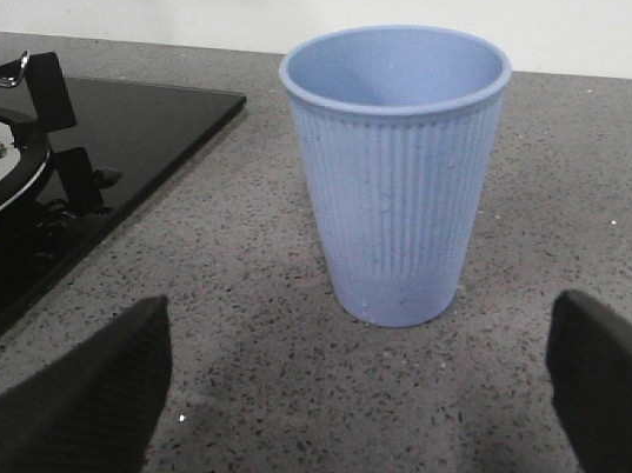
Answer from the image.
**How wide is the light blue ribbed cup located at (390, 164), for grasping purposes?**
0.066 m

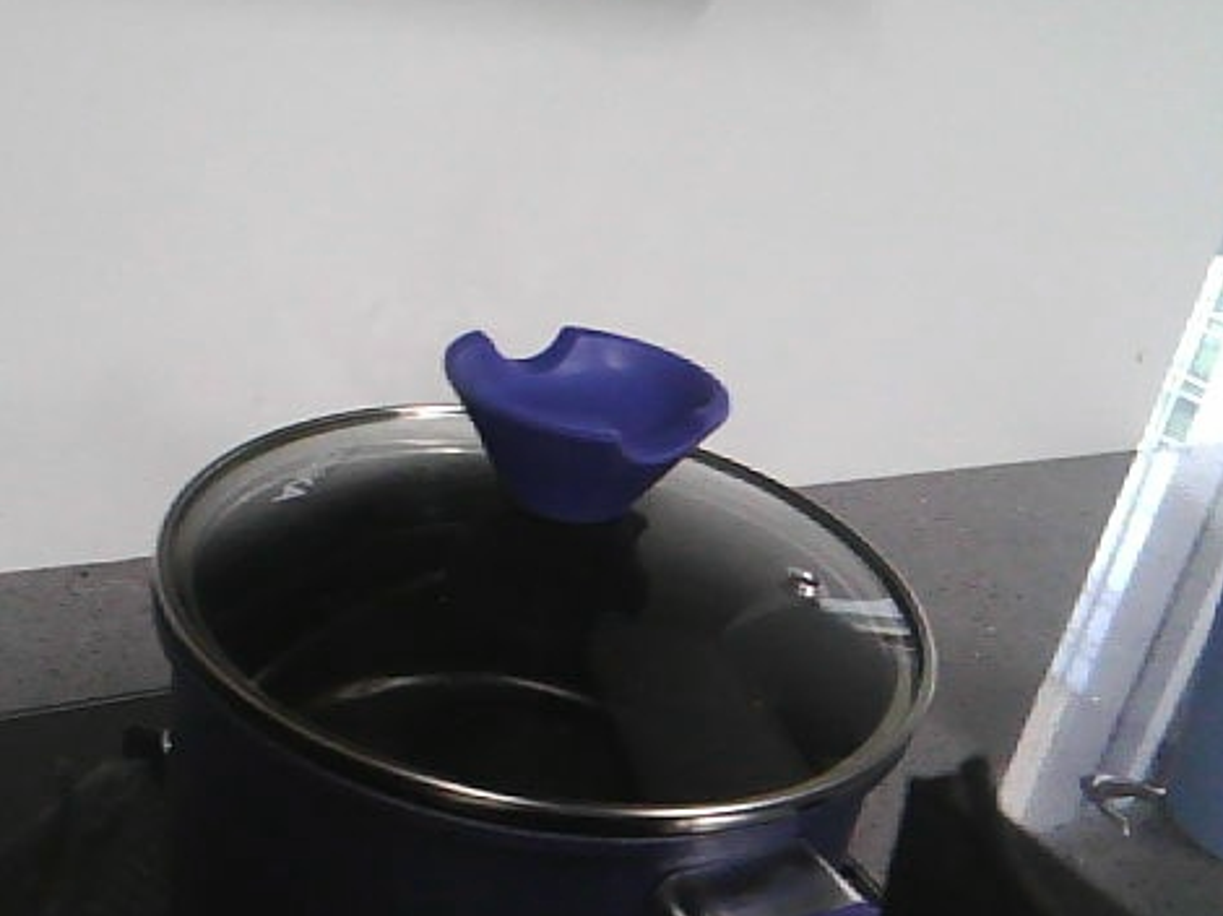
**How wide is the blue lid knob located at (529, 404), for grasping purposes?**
0.048 m

